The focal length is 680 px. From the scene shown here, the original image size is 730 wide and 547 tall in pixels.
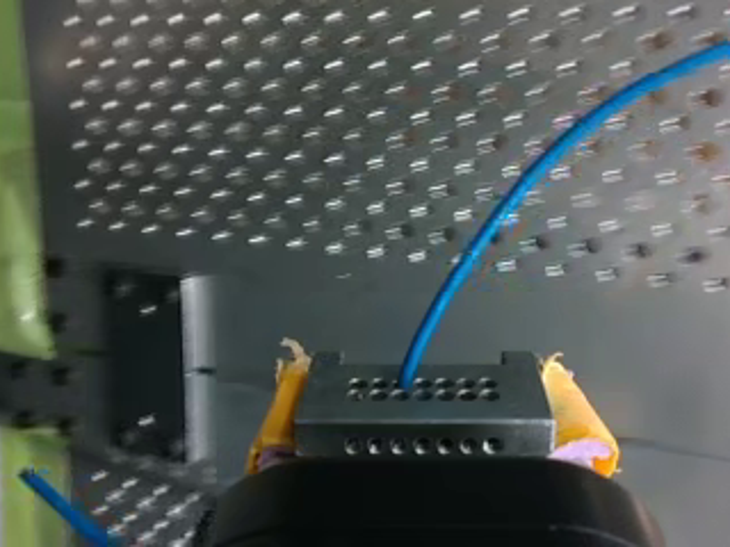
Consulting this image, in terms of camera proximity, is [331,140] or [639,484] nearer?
[639,484]

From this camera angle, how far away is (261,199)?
325 millimetres

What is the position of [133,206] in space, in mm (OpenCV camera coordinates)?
(-115, -33, 352)

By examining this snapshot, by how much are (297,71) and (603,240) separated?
0.152 meters

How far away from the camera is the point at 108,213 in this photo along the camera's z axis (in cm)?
35.9

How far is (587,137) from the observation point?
26.8 cm

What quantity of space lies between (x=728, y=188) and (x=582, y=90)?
6.7 centimetres

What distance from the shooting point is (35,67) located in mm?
362

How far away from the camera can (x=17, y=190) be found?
37.7cm

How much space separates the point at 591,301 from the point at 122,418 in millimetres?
249

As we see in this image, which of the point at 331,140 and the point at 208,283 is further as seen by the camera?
the point at 208,283

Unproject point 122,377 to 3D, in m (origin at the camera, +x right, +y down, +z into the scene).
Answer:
(-0.126, 0.054, 0.367)

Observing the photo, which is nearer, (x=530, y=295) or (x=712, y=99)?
(x=712, y=99)

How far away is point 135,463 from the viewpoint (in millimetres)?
376

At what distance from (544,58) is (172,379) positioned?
0.234m

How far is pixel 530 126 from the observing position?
0.904 ft

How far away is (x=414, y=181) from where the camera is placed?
297 mm
